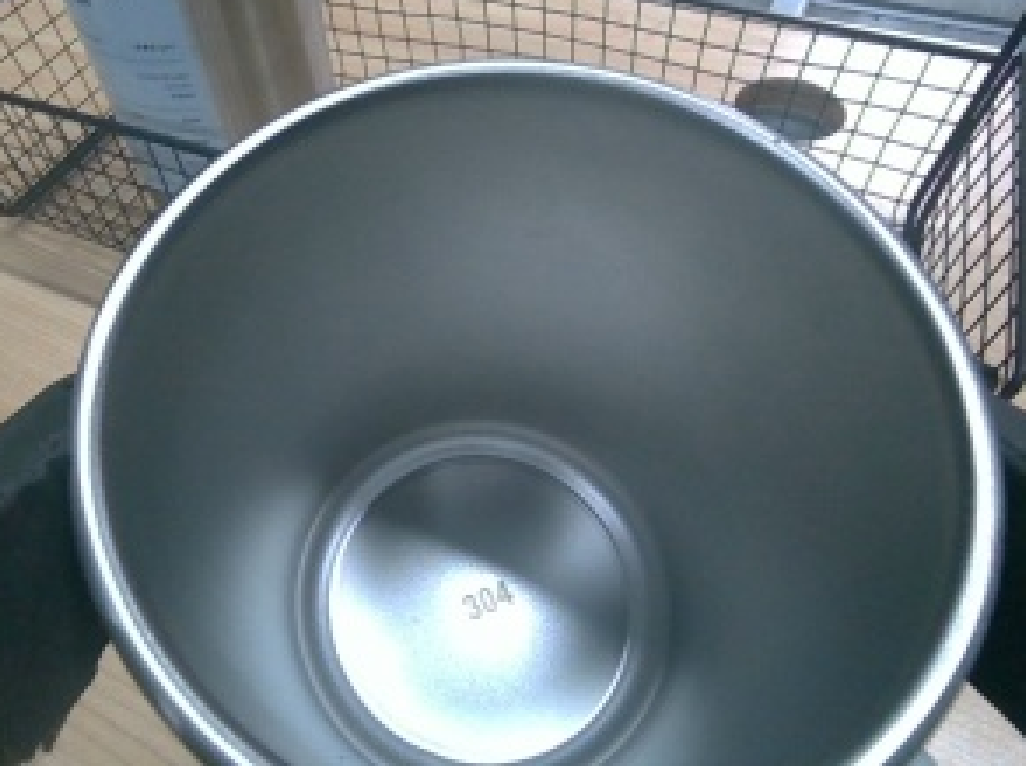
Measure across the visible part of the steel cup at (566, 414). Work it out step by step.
True size ≈ 7.9 cm
Edge pixels: (71, 414), (992, 414)
Size in the image = 992 - 71 = 921 px
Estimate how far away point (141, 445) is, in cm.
7.2
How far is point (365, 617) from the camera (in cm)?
10.3
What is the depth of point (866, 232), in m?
0.074
